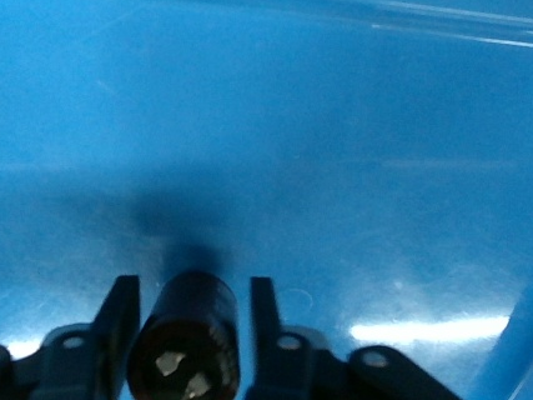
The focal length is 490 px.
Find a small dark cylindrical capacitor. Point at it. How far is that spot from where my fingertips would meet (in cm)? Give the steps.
Where the fingertips would meet: at (193, 321), depth ≈ 16.4 cm
Small dark cylindrical capacitor: at (187, 364), depth ≈ 13.2 cm
Ahead = object depth - fingertip depth = 13.2 - 16.4 = -3.2 cm
Right of the fingertips ≈ 0.1 cm
Down from the fingertips ≈ 0.0 cm
Distance = √(ahead² + right² + down²) = √((-3.2)² + 0.1² + 0.0²) = 3.2 cm
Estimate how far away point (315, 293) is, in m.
0.184
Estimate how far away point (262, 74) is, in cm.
14.0
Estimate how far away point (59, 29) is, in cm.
13.0
